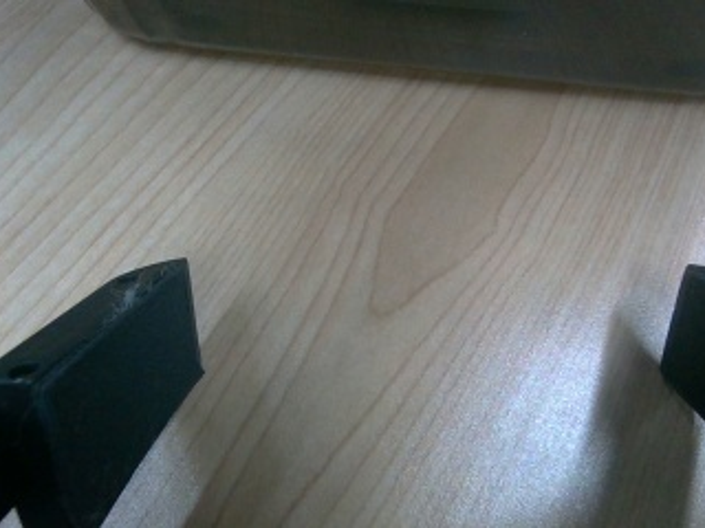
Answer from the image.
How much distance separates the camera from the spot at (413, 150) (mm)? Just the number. 117
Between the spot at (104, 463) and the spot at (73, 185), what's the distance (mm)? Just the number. 78
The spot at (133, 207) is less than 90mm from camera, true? no
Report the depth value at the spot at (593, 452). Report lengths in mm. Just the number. 86
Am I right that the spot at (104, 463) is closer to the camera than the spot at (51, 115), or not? yes
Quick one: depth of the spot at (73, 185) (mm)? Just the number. 118
